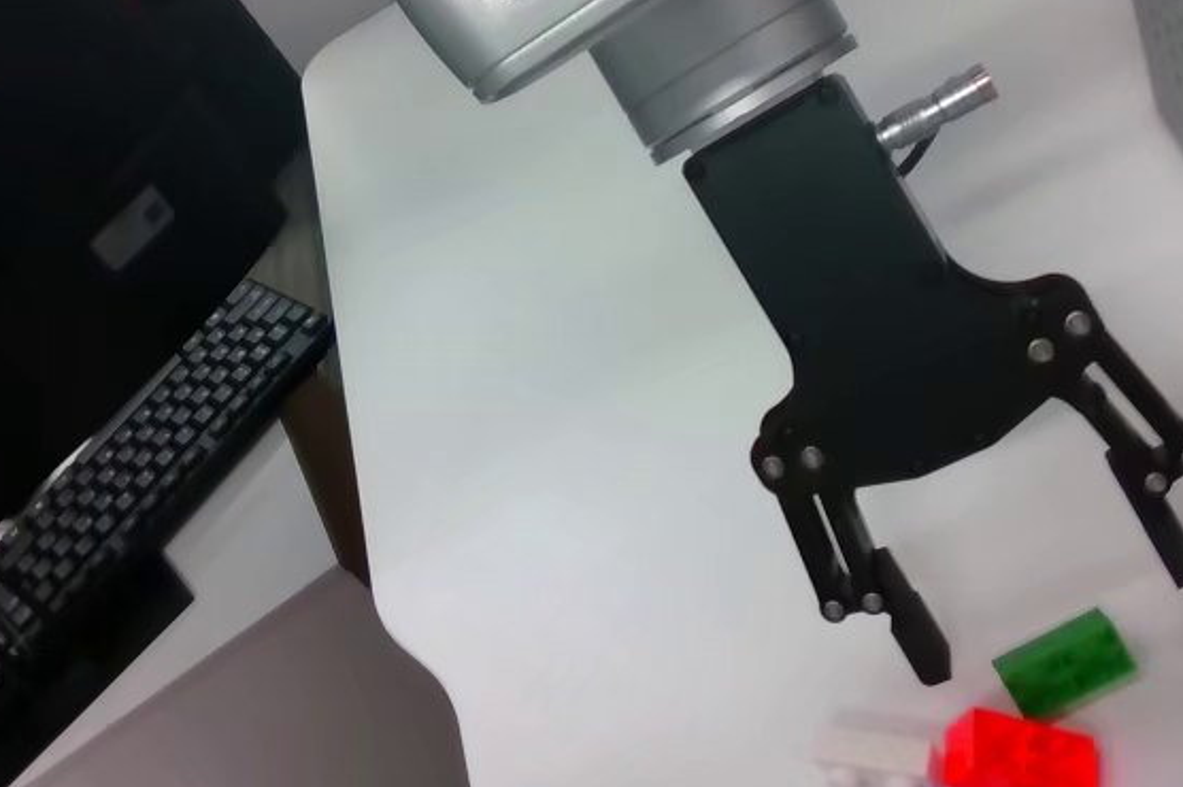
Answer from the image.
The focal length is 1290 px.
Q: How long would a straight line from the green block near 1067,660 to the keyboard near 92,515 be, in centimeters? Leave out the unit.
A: 69.1
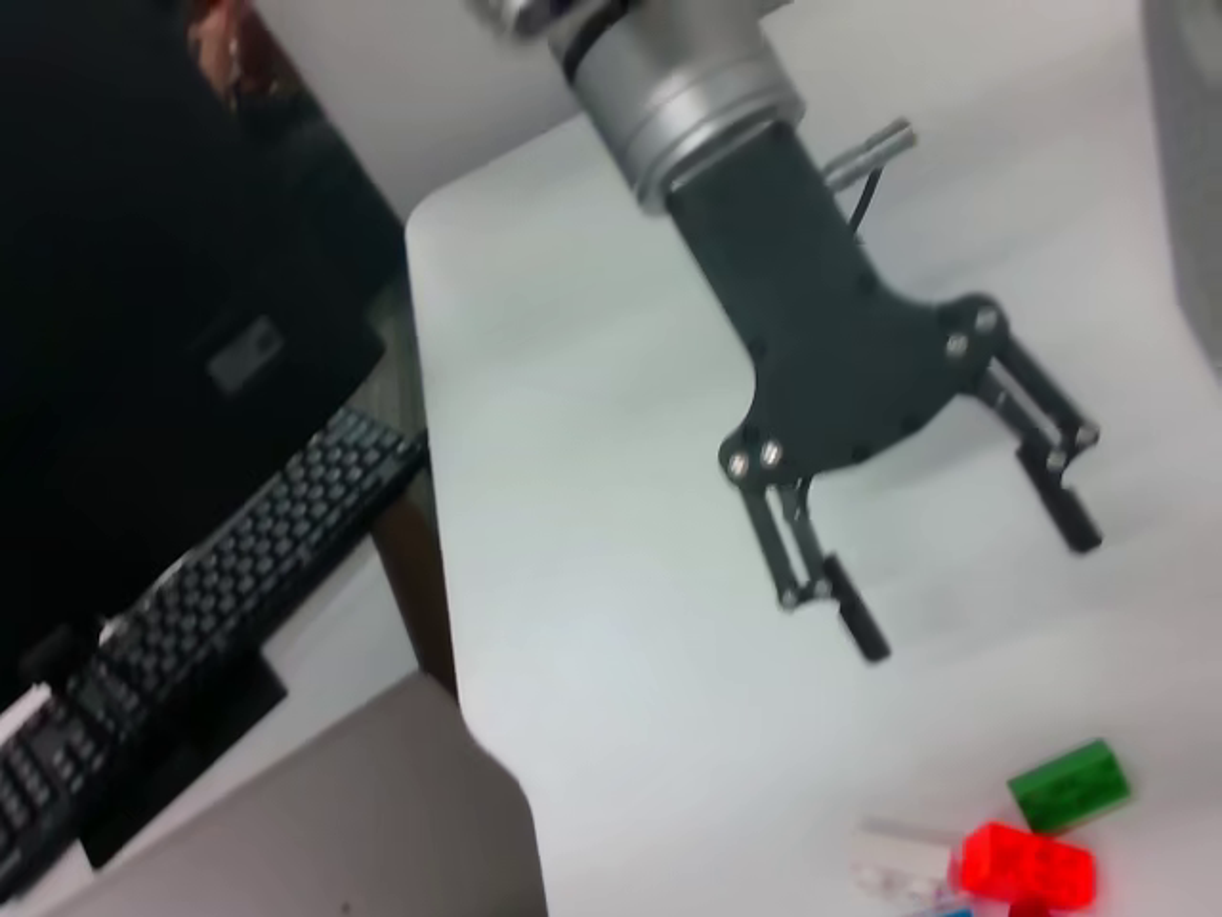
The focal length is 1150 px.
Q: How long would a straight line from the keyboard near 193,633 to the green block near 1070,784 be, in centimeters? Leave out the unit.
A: 68.1
